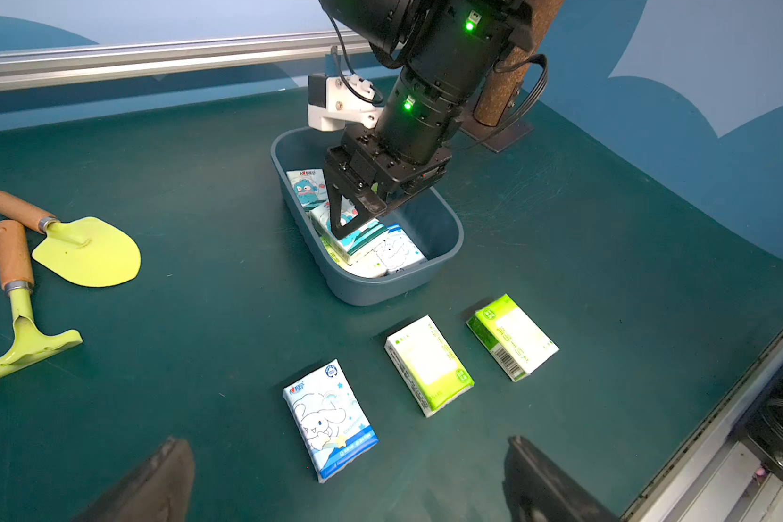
[request] Which would be the incorrect pick if the instruction was 'take the one on the right in this view', the end lime pack at pixel (516, 342) or the blue-white pack at pixel (333, 424)?
[reply] the blue-white pack
[request] If this photo were turned upside down, which would then appear higher in it: the blue-white pack at pixel (333, 424) or the end lime pack at pixel (516, 342)?
[reply] the blue-white pack
[request] Scanning upward from the bottom edge of the image, which of the blue-white pack at pixel (333, 424) or the end lime pack at pixel (516, 342) do you hit last?
[reply] the end lime pack
[request] If the column index for the end lime pack at pixel (516, 342) were accidentally copied from the blue-white pack at pixel (333, 424), would it be too large or too small, with columns numbered left to right?
[reply] too small
